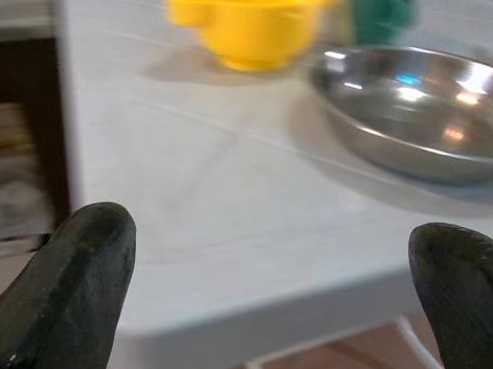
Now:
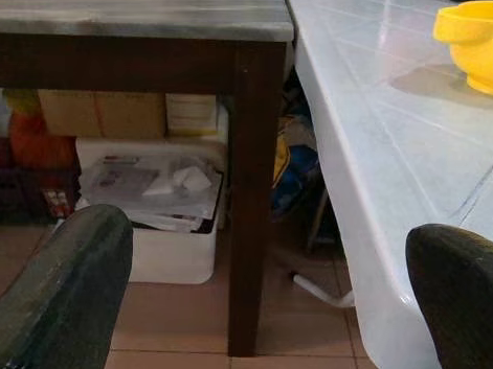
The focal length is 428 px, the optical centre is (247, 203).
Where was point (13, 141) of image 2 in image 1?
out of view
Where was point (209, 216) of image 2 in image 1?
[47, 230]
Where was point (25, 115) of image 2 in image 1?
out of view
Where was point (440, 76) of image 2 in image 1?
[196, 58]
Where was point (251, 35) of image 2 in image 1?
[8, 35]
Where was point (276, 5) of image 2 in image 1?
out of view
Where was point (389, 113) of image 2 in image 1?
[136, 107]
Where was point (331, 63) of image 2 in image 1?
[87, 58]
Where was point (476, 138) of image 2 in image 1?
[216, 119]
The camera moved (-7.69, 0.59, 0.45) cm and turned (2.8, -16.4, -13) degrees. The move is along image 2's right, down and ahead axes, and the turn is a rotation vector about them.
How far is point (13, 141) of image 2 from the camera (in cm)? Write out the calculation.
Same point in image 1: out of view, so can't triangulate
Depth by eye ≈ 113.4 cm
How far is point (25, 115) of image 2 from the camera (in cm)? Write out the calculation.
Same point in image 1: out of view, so can't triangulate
Depth by eye ≈ 111.2 cm
